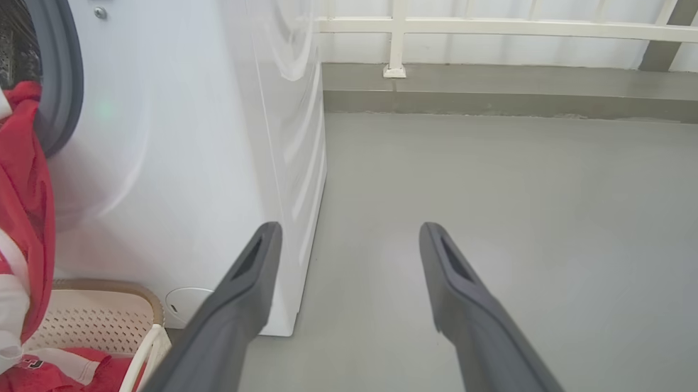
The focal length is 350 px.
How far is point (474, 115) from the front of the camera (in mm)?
1046

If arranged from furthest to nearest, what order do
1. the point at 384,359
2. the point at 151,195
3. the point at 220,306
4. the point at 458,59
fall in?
1. the point at 458,59
2. the point at 384,359
3. the point at 151,195
4. the point at 220,306

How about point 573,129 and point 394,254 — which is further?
point 573,129

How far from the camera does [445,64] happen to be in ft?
3.91

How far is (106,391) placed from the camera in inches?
16.04

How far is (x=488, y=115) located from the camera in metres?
1.05

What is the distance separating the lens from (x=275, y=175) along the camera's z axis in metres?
0.37

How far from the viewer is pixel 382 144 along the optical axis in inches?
36.21

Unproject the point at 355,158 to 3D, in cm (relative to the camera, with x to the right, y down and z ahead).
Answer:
(1.3, -9.3, 87.1)

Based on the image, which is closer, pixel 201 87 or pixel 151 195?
pixel 201 87

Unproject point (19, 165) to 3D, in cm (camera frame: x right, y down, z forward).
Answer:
(-28.4, -2.6, 28.5)

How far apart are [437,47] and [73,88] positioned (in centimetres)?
107.8

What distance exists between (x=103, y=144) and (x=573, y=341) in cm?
63.6

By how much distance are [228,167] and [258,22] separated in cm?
12.6

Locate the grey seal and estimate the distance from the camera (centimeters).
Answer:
(63, 62), 26.8 centimeters

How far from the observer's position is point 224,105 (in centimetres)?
26.6

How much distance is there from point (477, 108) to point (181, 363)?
43.20 inches

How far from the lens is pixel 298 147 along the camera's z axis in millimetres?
479
